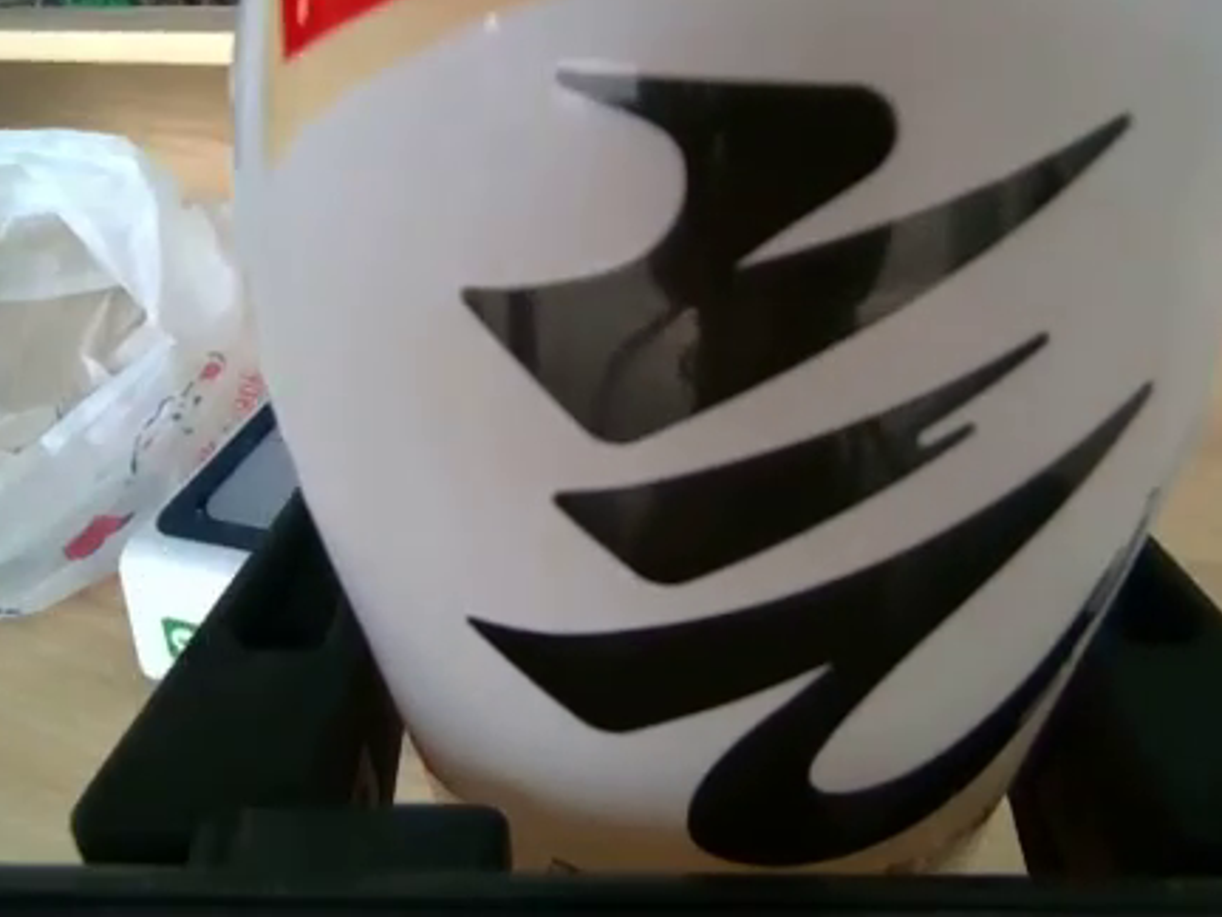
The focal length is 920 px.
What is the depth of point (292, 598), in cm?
8.7
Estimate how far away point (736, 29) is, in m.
0.046
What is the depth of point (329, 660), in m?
0.078
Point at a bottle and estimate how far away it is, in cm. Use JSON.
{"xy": [728, 525], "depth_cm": 5.8}
